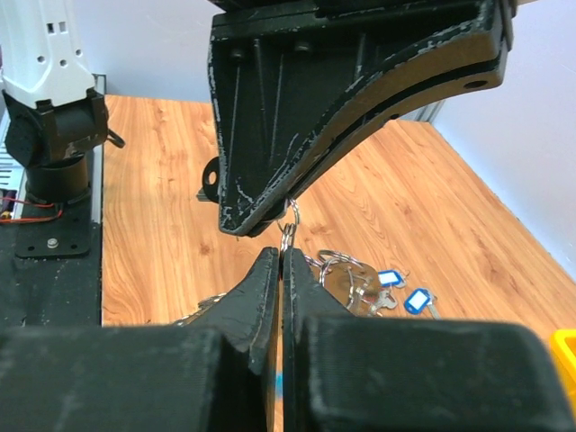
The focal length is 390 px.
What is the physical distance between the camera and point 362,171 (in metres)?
0.692

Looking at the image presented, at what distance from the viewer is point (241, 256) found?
0.480 meters

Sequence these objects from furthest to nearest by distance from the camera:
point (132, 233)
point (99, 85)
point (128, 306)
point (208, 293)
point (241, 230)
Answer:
1. point (99, 85)
2. point (132, 233)
3. point (208, 293)
4. point (128, 306)
5. point (241, 230)

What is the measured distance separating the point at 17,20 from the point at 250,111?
0.919ft

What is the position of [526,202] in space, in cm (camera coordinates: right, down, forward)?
(45.3, -2.6, 73.6)

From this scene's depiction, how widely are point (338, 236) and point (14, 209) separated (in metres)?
0.406

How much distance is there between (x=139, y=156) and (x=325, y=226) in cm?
28.9

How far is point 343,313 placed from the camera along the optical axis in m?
0.086

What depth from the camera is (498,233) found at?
673 mm

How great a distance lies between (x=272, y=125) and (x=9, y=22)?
0.992ft

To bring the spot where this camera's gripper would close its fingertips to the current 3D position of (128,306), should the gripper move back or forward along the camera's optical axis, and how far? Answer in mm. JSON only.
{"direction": "forward", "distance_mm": 243}

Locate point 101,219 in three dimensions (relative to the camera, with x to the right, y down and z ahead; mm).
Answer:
(-226, 4, 462)

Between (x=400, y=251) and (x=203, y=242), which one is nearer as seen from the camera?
(x=203, y=242)

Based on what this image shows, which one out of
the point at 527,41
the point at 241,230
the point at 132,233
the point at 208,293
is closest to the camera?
the point at 241,230

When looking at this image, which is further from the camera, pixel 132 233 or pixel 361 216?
pixel 361 216

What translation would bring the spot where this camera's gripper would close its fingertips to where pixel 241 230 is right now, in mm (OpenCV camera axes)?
(-11, -11, 14)

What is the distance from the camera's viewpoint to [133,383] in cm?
3.1

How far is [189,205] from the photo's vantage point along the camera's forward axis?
51.5cm

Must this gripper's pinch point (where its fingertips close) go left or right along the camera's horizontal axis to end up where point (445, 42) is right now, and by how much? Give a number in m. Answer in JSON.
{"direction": "right", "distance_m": 0.051}

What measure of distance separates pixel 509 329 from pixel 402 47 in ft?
0.341

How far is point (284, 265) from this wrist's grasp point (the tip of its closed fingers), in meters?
0.027

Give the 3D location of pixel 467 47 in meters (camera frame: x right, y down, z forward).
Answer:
(0.049, -0.046, 0.106)

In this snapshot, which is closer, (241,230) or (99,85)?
(241,230)

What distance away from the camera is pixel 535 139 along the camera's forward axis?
0.718m

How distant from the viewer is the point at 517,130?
0.749 meters

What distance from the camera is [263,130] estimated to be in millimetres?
149

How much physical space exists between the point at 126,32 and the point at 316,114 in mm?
623
